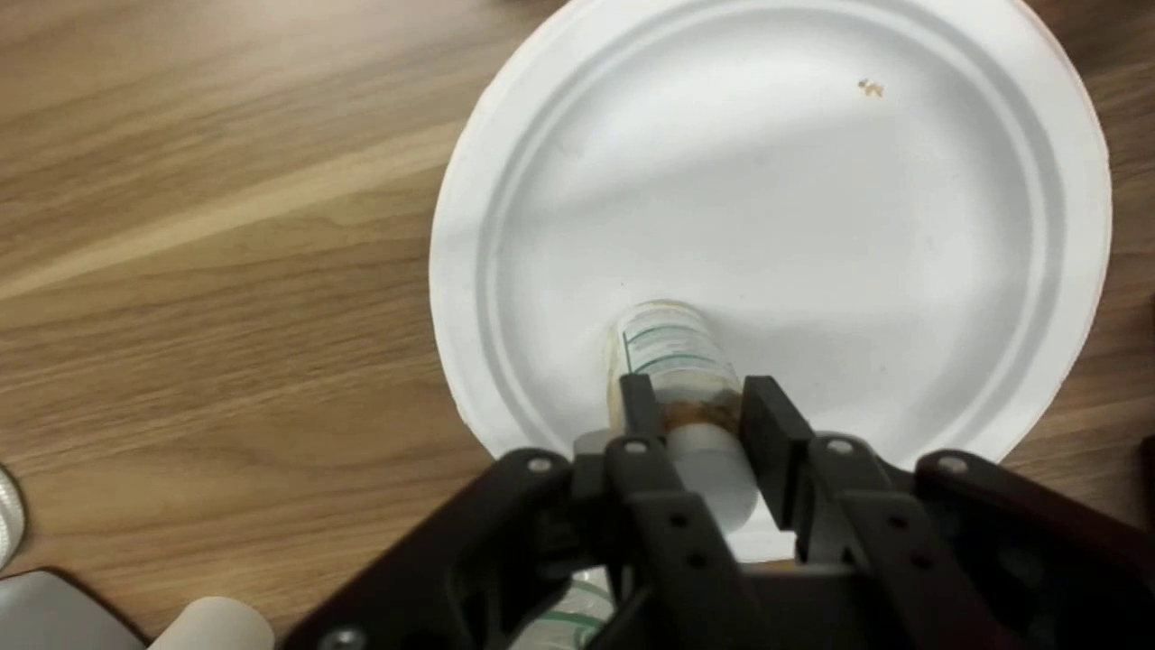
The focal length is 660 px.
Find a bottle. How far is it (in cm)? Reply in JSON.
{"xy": [663, 346], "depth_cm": 19.7}
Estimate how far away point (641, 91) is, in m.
0.20
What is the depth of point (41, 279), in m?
0.25
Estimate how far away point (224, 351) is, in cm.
26.1
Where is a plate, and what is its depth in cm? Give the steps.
Pixel: (812, 165)
Edges: (432, 233), (1109, 233)
Apparent size = 1109 - 432 = 677 px
True size ~ 21.1 cm
Distance from the camera = focal length * true size / apparent size = 660 * 21.1 / 677 = 20.6 cm
